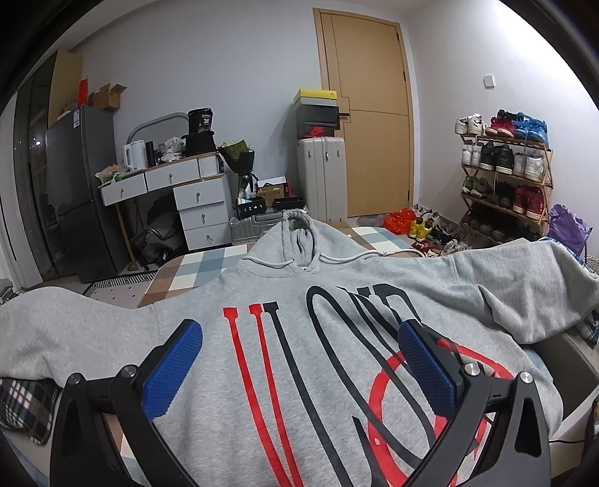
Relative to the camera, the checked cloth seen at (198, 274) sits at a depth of 434 millimetres.
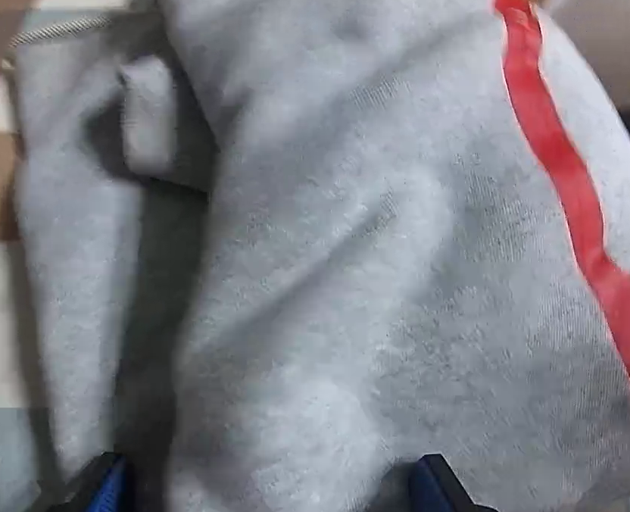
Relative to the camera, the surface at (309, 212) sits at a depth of 108 millimetres.
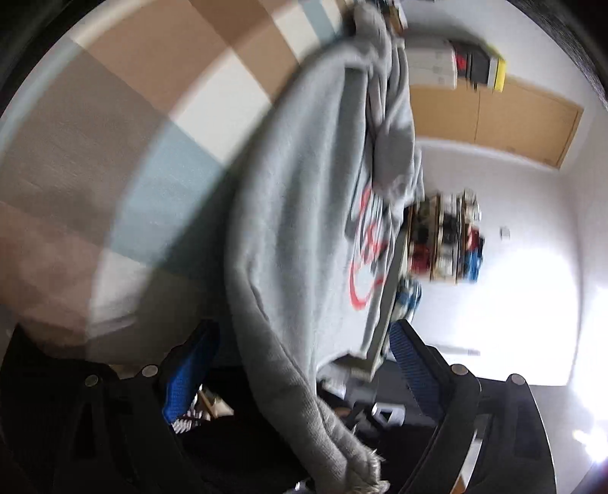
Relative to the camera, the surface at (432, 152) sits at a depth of 1913 millimetres.
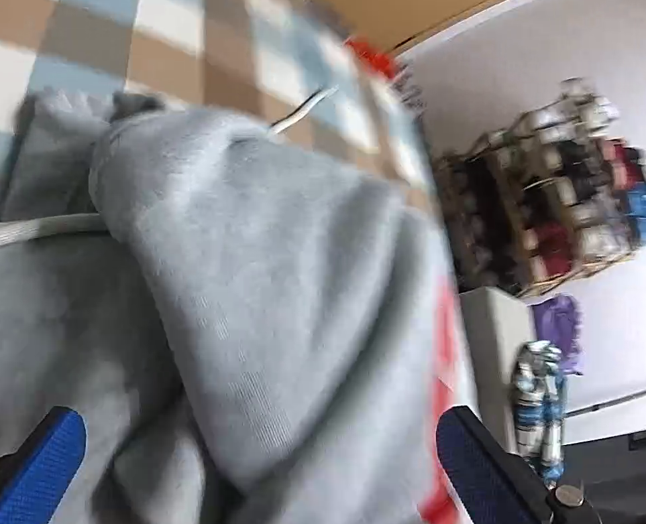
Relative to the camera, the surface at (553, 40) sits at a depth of 1649 millimetres.
